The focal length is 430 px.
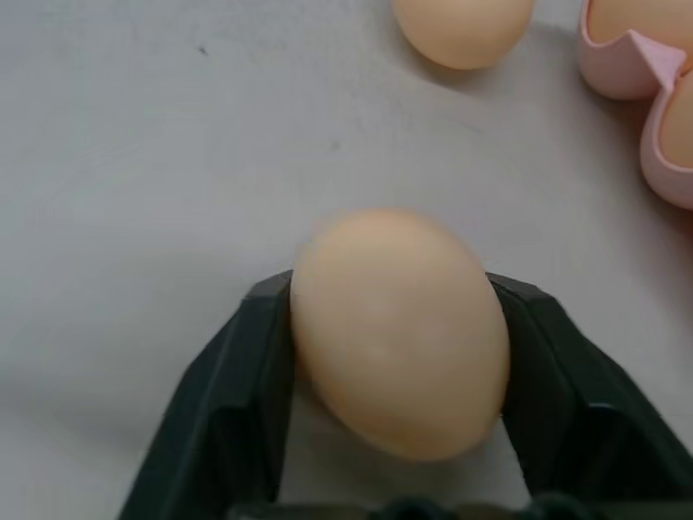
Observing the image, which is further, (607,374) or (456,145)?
(456,145)

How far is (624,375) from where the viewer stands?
0.07 m

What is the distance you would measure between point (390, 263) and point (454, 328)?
15 mm

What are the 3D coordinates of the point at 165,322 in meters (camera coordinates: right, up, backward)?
(-0.038, -0.013, -0.090)

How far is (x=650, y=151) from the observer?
112 millimetres

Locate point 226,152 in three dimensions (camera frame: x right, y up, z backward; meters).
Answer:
(-0.032, 0.029, -0.114)

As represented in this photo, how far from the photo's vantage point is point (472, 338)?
0.07 metres

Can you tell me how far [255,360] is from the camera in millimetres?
65

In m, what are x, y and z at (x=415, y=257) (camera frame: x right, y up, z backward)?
(0.012, 0.001, -0.075)

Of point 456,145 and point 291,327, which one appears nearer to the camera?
point 291,327

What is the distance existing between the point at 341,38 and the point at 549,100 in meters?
0.07

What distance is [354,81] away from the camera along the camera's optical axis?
131 mm

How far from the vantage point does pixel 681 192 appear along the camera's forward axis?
0.11m

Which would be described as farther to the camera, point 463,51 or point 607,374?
point 463,51

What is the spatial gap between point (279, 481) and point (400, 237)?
4.6 centimetres

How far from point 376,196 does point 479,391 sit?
0.198ft

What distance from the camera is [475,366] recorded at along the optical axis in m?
0.07

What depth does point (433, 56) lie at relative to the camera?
12.7 cm

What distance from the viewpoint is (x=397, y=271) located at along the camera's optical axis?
0.240ft

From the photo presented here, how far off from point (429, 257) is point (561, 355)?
2.6 centimetres

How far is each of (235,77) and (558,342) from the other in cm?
11.0
